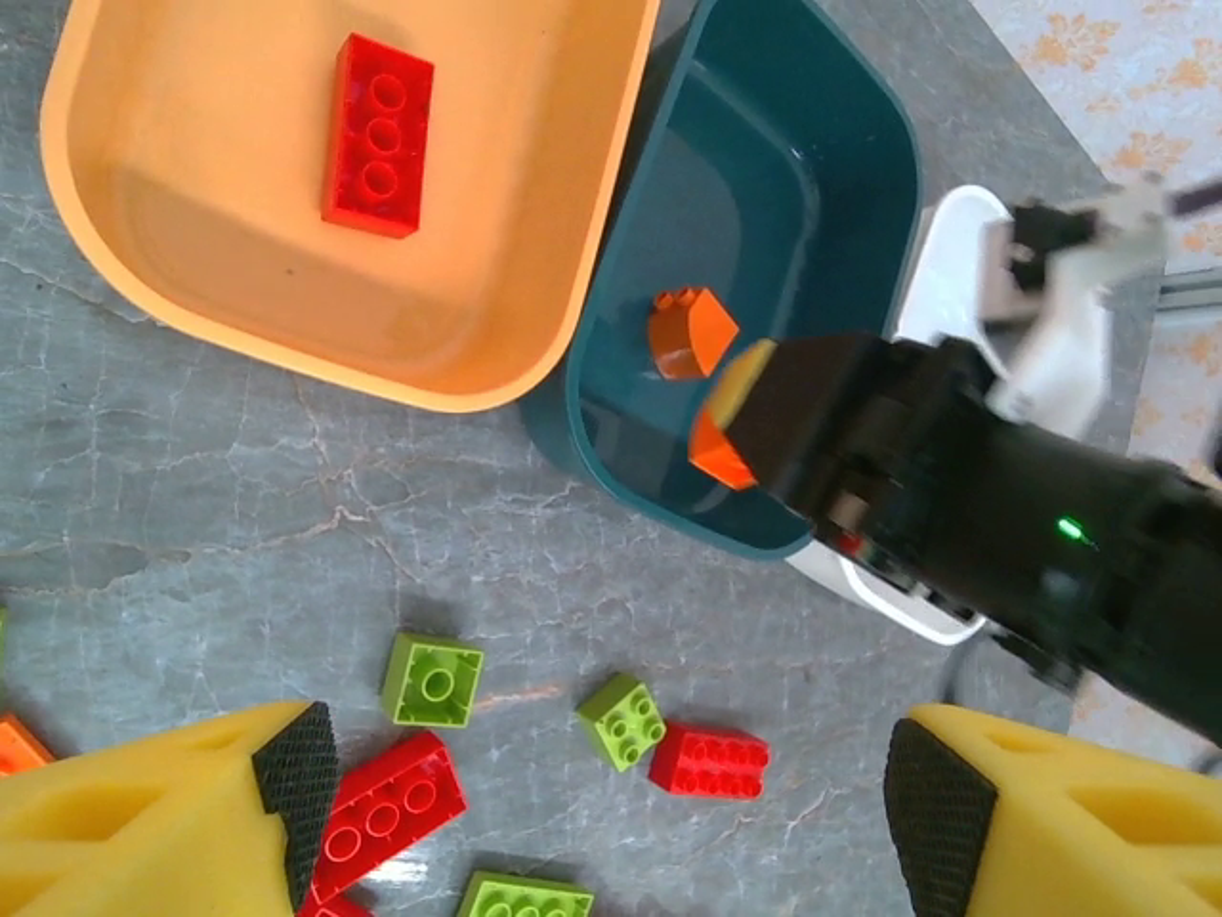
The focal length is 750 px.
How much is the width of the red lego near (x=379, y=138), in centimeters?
3.3 cm
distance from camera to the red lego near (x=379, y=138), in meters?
0.273 m
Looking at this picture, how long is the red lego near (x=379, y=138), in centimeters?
6.6 cm
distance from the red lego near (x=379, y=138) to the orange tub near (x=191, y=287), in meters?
0.085 m
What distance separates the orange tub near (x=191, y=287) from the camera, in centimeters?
26.0 cm
